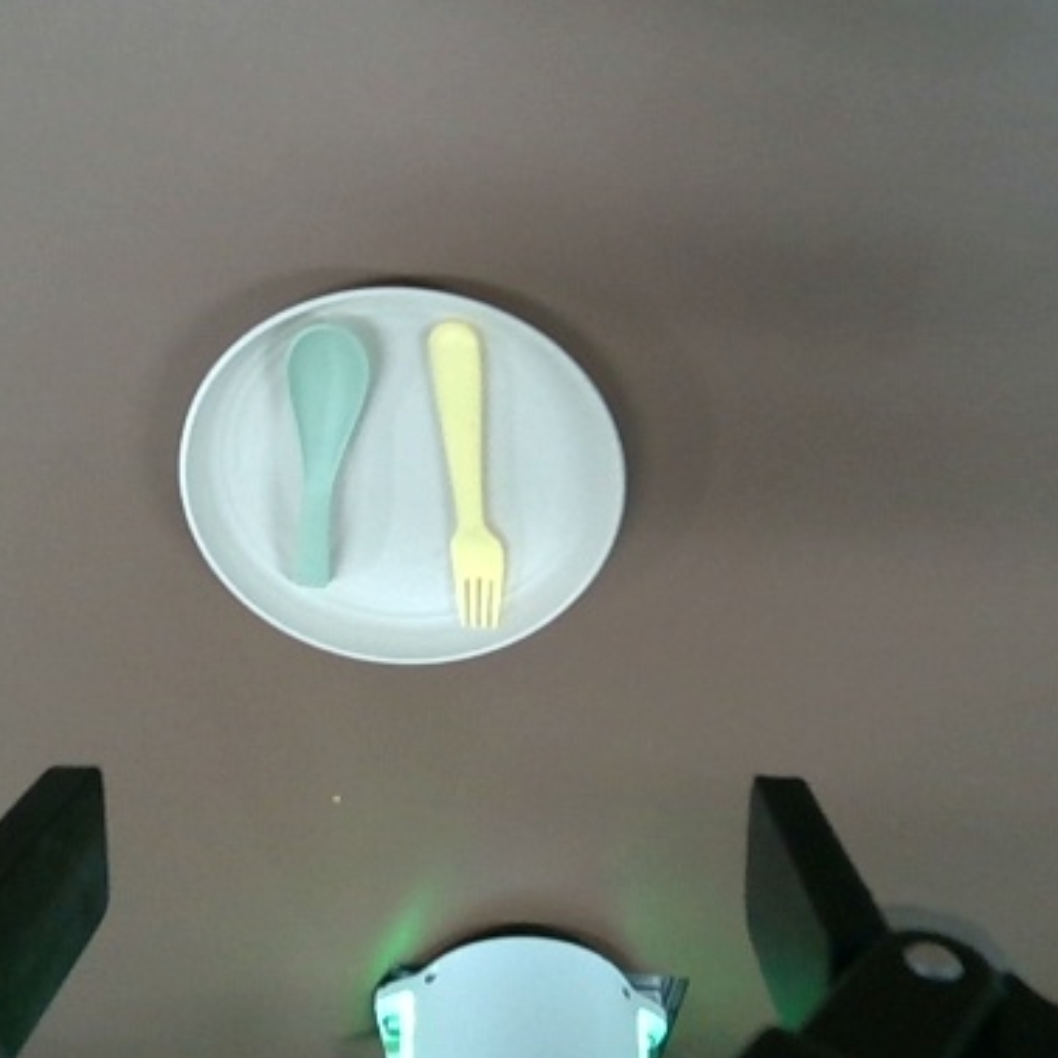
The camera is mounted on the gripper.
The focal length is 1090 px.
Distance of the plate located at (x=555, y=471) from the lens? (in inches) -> 20.0
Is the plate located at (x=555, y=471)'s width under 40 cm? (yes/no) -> Yes
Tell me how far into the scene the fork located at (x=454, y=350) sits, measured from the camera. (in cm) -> 47.1
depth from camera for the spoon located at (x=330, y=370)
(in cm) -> 47.3
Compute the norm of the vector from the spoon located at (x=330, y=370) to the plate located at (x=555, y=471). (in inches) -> 4.5
